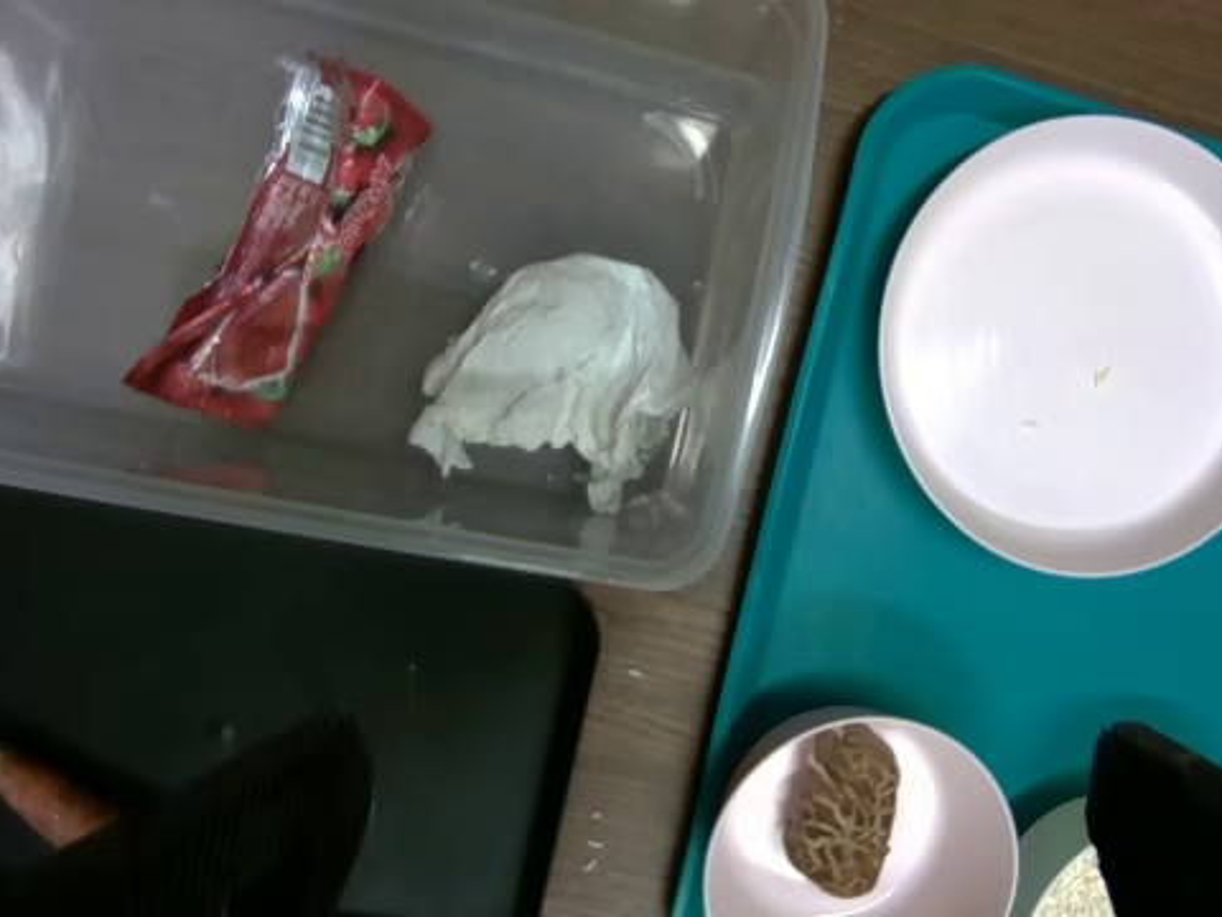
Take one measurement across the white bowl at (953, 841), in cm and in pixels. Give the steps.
Real size ≈ 11.1 cm
Edges: (721, 813), (1009, 813)
Size in pixels = 1009 - 721 = 288 px
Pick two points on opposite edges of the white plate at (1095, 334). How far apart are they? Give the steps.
Real size ≈ 18.8 cm
Edges: (1093, 118), (1093, 574)
Size in pixels = 574 - 118 = 456 px
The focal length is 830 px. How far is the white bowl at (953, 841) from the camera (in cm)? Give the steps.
Depth = focal length × real size / size in pixels = 830 × 11.1 / 288 = 32.0 cm
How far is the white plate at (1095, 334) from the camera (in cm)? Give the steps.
Depth = focal length × real size / size in pixels = 830 × 18.8 / 456 = 34.2 cm
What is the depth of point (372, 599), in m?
0.32
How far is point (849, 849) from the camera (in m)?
0.32
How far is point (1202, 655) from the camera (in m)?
0.37
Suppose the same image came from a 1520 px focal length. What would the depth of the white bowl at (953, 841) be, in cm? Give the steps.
Depth = focal length × real size / size in pixels = 1520 × 11.1 / 288 = 58.6 cm
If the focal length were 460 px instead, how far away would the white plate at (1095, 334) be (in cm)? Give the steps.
Depth = focal length × real size / size in pixels = 460 × 18.8 / 456 = 19.0 cm
